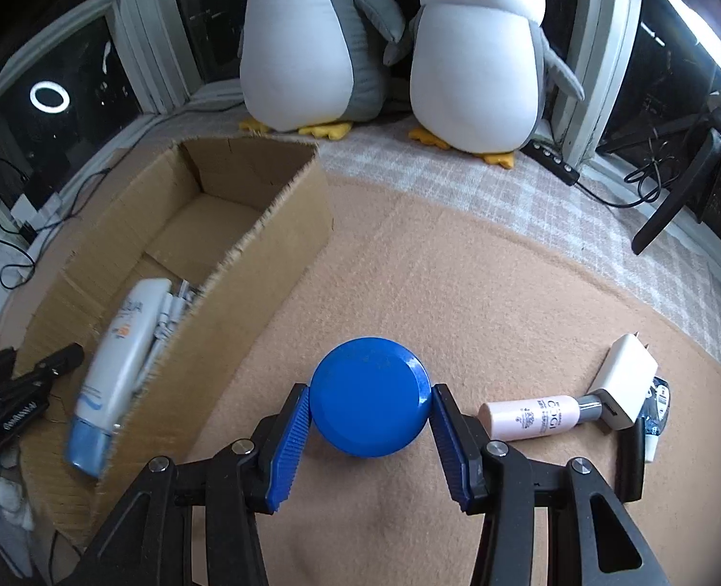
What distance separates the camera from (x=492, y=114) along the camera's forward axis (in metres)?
0.196

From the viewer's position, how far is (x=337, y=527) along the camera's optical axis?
0.112m

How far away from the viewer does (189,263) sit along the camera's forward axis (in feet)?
0.650

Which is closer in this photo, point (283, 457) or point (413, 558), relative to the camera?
point (283, 457)

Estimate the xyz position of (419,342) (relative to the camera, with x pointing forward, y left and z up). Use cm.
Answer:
(16.0, -3.2, -2.7)

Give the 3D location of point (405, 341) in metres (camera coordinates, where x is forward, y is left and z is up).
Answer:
(0.161, -0.025, -0.027)

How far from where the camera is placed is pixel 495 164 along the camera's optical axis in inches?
9.64

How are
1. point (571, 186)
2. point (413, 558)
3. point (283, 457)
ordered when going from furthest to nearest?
point (571, 186), point (413, 558), point (283, 457)

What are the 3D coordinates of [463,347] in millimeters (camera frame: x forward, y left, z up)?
(156, -57, -30)

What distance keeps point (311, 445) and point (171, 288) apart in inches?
5.92

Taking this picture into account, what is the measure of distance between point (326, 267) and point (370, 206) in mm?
62

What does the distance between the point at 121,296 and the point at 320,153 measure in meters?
0.228

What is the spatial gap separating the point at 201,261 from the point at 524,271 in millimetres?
230

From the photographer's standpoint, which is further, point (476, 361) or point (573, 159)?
point (573, 159)

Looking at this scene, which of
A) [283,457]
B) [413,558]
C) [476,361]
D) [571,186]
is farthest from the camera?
[571,186]

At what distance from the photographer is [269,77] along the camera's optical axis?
230 mm

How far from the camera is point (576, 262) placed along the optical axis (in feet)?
0.589

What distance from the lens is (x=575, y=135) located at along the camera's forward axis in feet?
0.707

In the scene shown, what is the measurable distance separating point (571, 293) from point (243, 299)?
20.3 centimetres

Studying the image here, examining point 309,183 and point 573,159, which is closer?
point 309,183

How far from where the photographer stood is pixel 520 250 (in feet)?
0.614

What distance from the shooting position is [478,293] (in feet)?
0.566

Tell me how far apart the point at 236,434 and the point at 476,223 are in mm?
208
